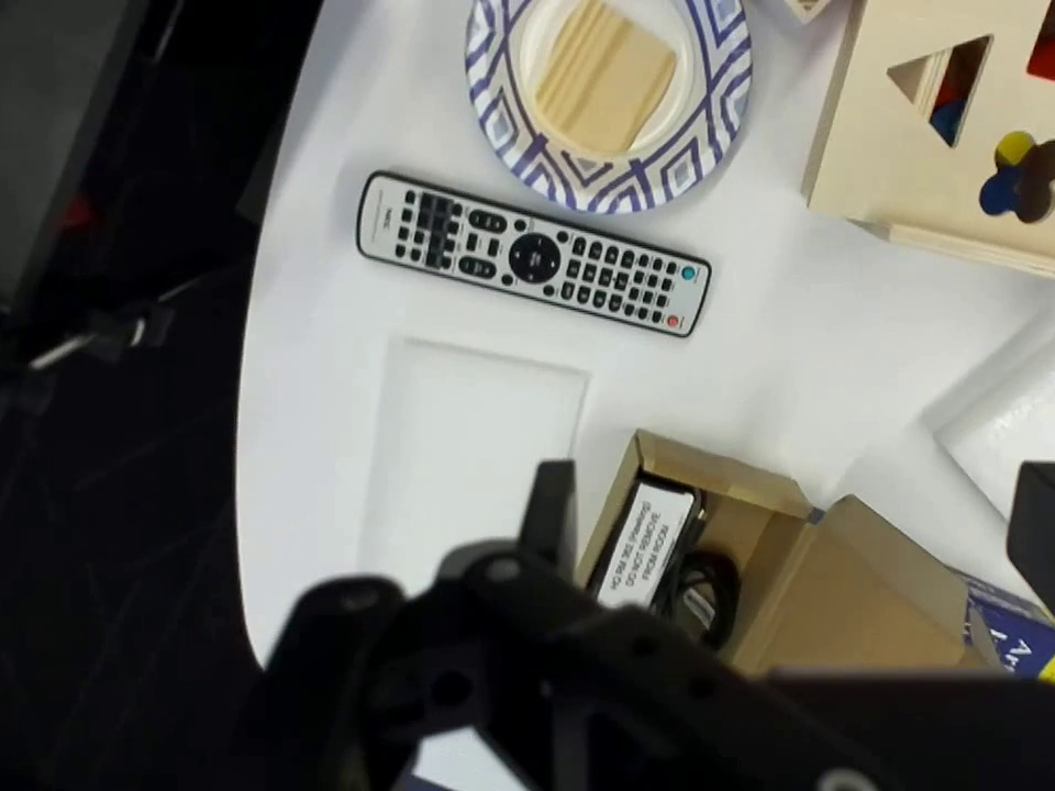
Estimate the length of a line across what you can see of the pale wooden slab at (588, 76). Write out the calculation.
Real size ~ 6.4 cm
Opposite edges: (551, 52), (651, 116)
Size in the image = sqrt((651 - 551)**2 + (116 - 52)**2) = 119 px
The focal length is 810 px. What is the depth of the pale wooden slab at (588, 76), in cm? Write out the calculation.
Depth = focal length * real size / size in the image = 810 * 6.4 / 119 = 43.6 cm
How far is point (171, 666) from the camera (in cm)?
145.6
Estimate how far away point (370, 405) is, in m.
0.515
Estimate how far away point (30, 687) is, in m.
1.436
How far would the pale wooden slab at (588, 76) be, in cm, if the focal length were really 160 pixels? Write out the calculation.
Depth = focal length * real size / size in the image = 160 * 6.4 / 119 = 8.6 cm
